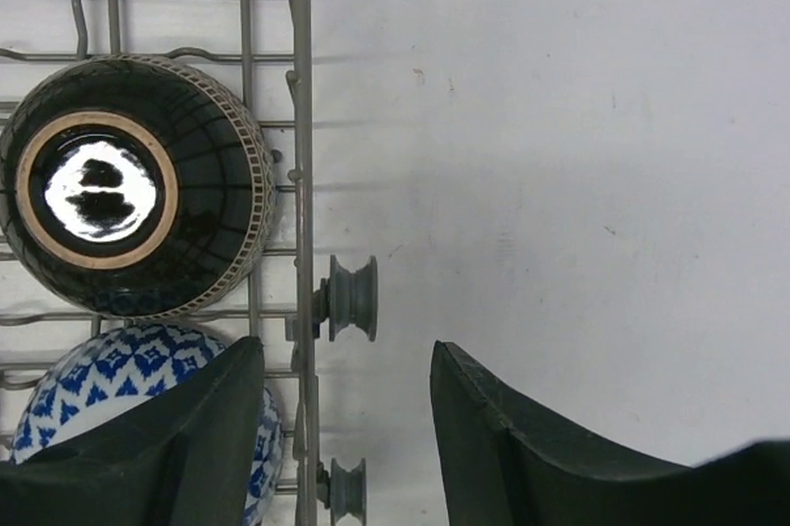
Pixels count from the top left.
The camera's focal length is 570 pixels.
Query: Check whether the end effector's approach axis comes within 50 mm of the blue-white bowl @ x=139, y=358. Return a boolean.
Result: False
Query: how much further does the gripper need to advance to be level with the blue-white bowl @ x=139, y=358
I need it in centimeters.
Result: Around 3.8 cm.
